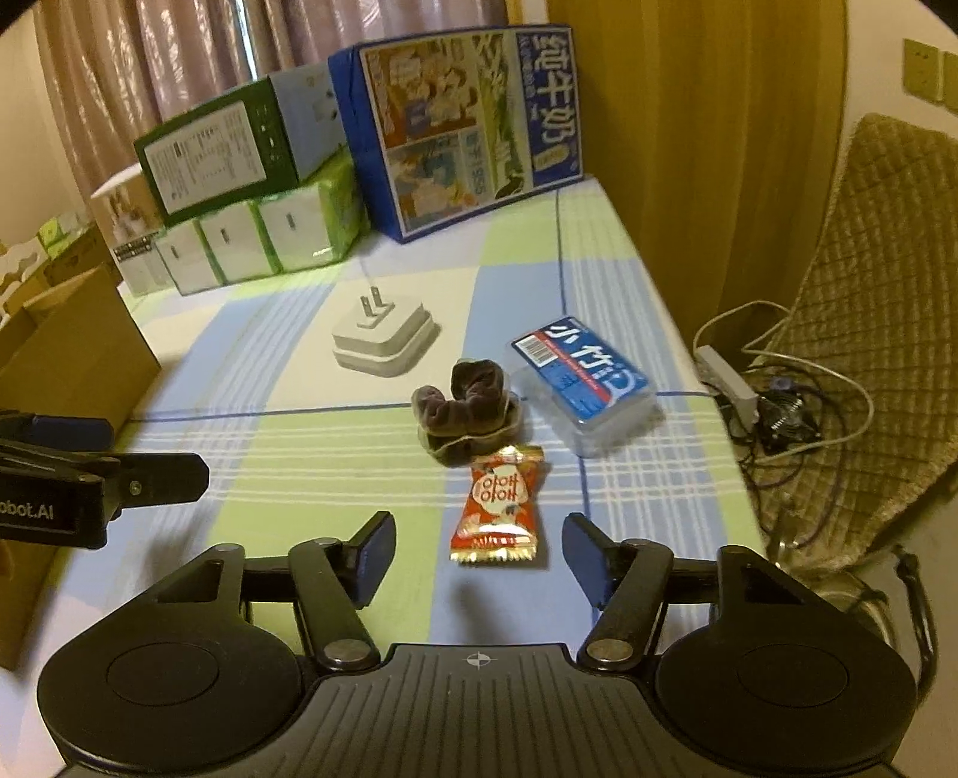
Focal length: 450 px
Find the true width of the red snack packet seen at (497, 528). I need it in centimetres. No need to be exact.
Approx. 3 centimetres.
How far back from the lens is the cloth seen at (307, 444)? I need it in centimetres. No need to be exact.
Approx. 28 centimetres.
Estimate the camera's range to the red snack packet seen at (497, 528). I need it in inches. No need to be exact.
Approx. 8 inches.
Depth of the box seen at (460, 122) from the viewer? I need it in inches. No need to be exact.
Approx. 16 inches.
